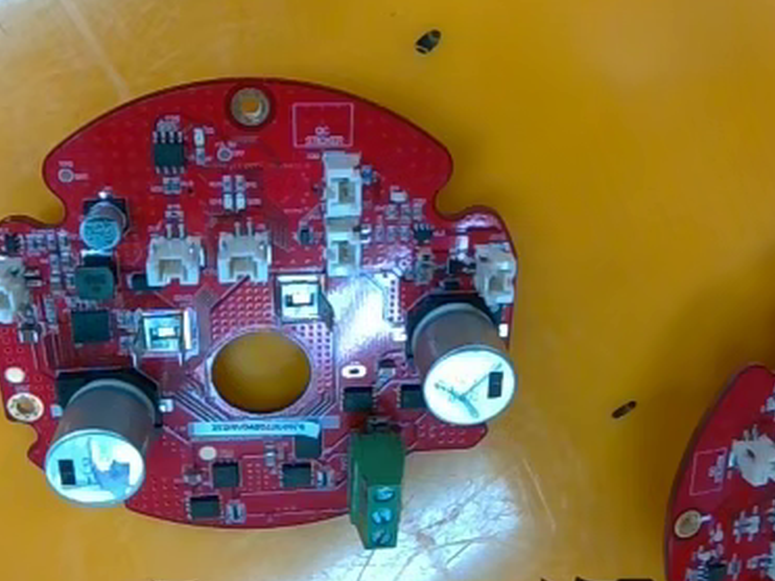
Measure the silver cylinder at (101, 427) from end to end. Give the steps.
Actual size ≈ 2.0 cm
Edges: (89, 505), (109, 381)
Size in pixels = √((109 - 89)² + (505 - 381)²) = 126 px
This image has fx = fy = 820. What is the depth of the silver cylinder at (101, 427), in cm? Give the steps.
Distance = focal length × actual size / size in pixels = 820 × 2.0 / 126 = 13.0 cm
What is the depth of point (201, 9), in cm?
13.9
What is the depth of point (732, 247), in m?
0.16
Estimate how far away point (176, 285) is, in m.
0.14
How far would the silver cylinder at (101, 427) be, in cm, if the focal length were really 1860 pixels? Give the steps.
Distance = focal length × actual size / size in pixels = 1860 × 2.0 / 126 = 29.5 cm
